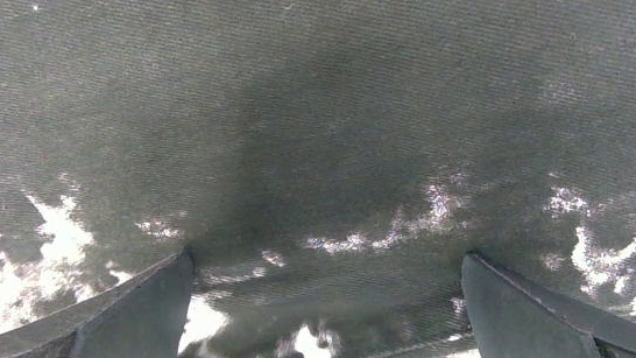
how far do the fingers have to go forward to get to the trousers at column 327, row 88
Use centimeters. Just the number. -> 1.8
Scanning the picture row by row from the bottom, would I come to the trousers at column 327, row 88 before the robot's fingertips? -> no
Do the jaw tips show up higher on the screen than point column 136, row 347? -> yes
